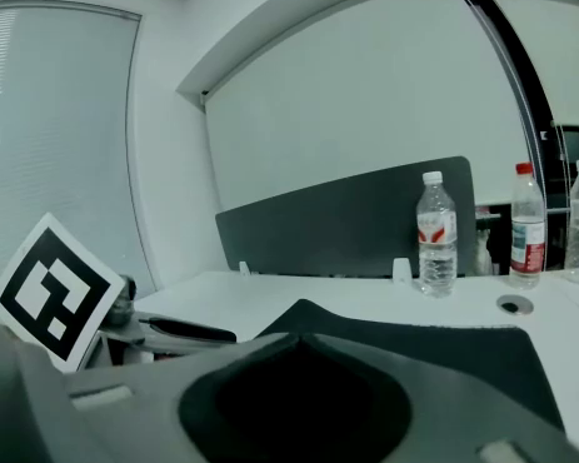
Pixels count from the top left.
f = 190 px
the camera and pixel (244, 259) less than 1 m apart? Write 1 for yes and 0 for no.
1
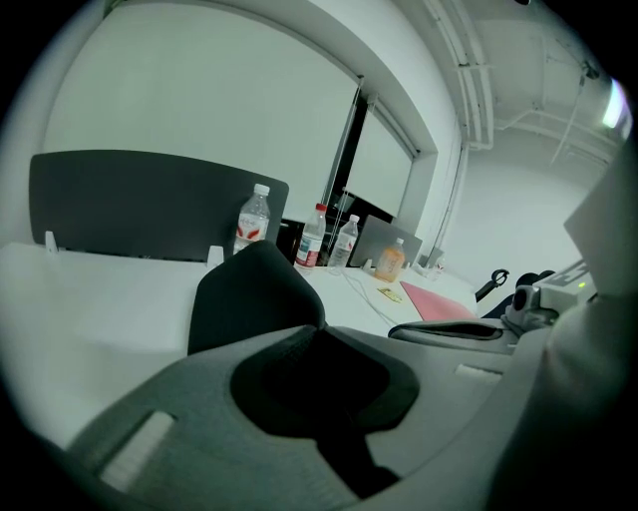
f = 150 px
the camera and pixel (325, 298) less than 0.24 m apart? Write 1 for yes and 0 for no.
0
